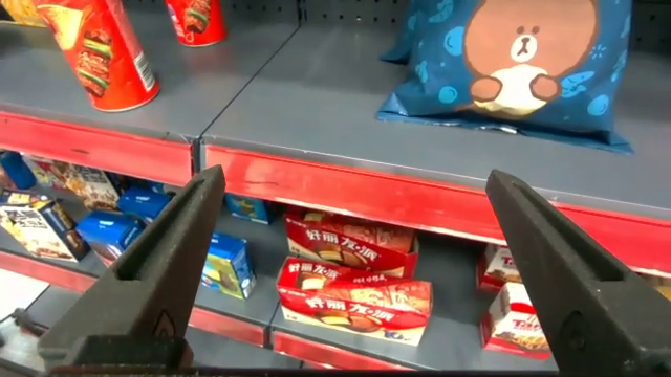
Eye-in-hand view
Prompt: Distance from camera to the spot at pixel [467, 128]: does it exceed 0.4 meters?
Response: no

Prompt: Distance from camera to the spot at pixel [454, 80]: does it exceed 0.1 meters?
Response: yes

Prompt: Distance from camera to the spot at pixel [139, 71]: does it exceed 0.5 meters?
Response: no

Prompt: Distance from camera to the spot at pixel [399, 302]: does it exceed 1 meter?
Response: no

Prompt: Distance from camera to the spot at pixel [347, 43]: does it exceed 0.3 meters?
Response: yes

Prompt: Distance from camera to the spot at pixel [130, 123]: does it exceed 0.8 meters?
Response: no

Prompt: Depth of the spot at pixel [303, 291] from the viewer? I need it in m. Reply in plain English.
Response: Seen from the camera, the spot at pixel [303, 291] lies at a depth of 0.533 meters.

